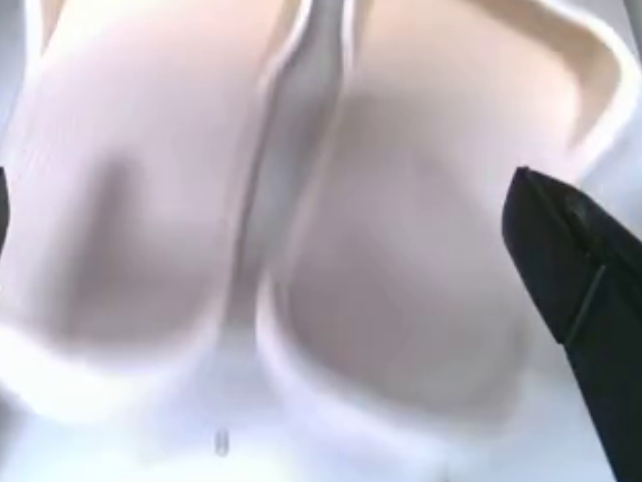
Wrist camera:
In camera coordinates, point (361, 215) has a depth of 0.206 m.
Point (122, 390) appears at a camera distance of 0.176 m.
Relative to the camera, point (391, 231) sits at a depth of 0.205 m.
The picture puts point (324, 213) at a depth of 0.204 m.
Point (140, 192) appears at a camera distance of 0.195 m.
